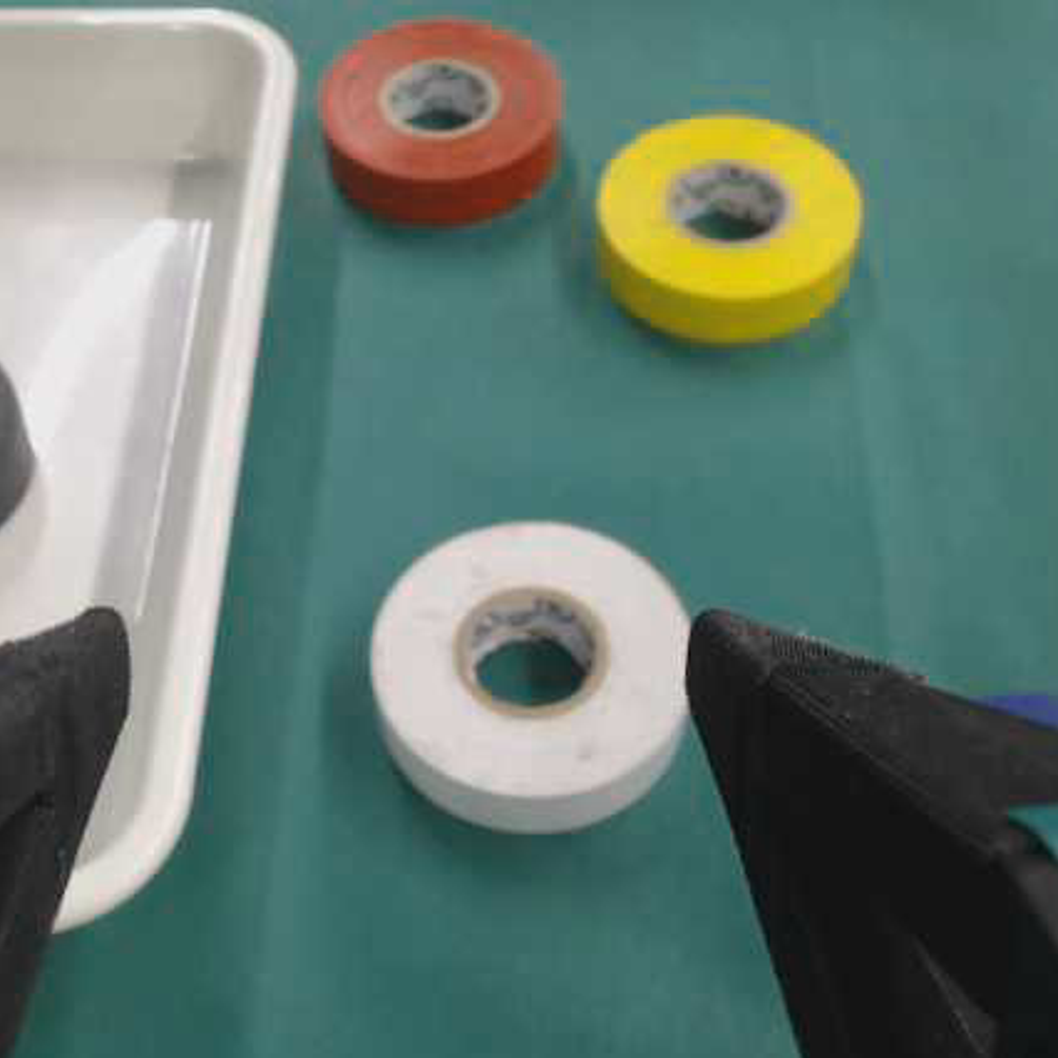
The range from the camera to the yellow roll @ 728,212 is 47.4 centimeters.
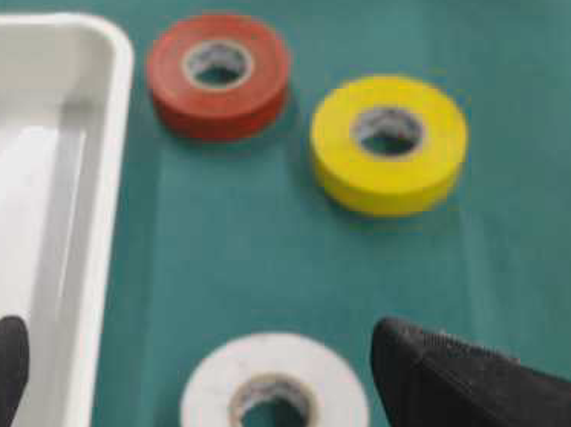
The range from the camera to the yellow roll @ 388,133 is 49.4 centimeters.
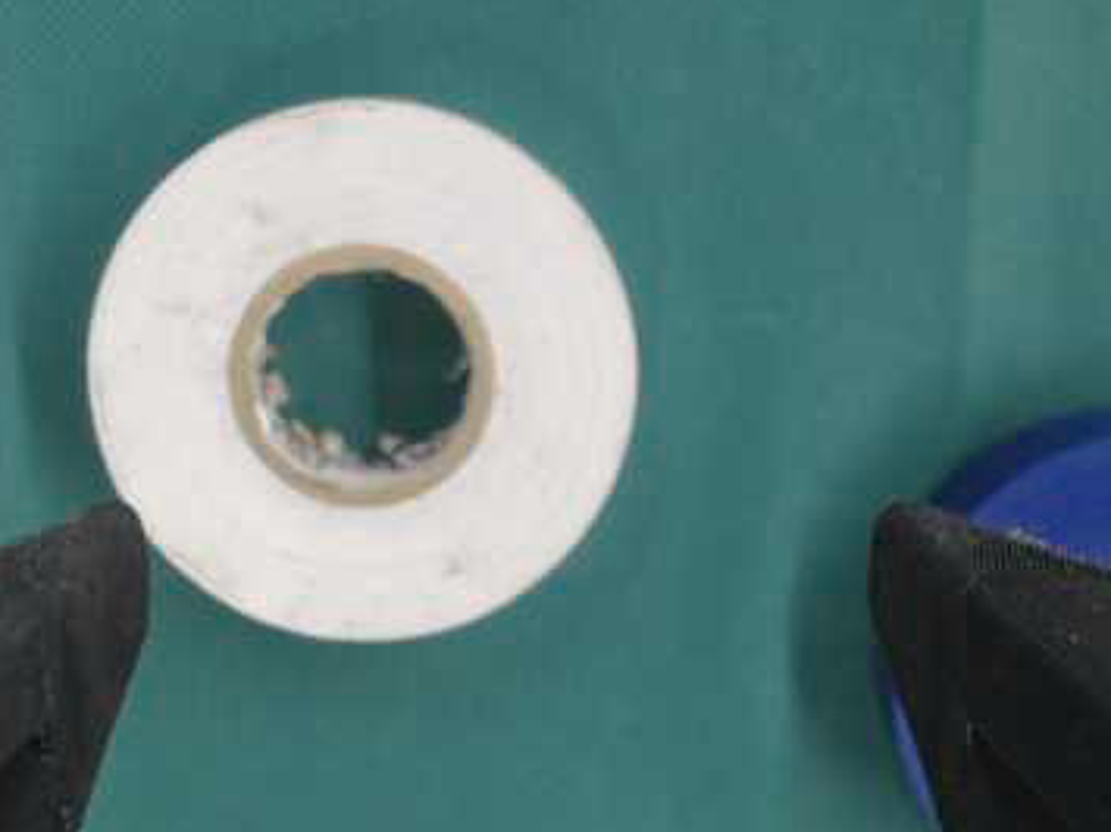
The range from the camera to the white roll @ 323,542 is 28.3 centimeters.
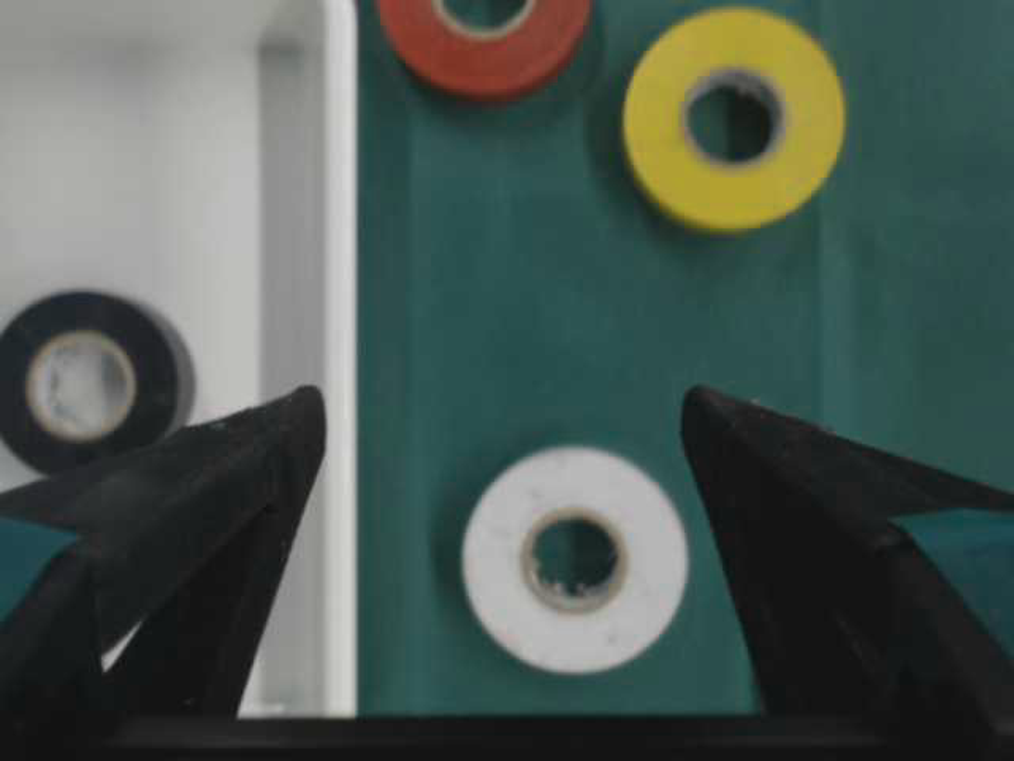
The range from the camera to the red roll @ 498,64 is 34.4 centimeters.
